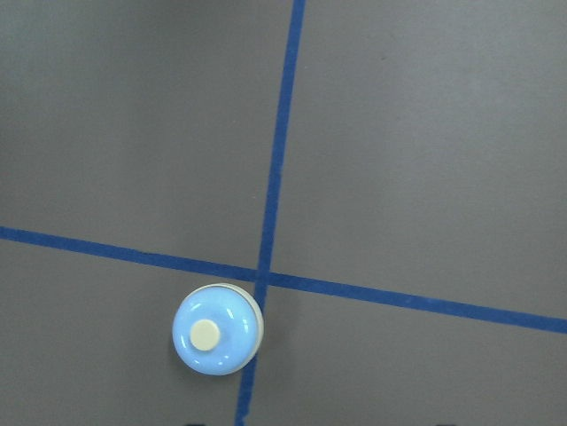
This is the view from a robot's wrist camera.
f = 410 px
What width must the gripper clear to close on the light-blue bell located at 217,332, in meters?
My estimate is 0.062 meters.
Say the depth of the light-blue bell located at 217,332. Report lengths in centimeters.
Approximately 26.6 centimeters.
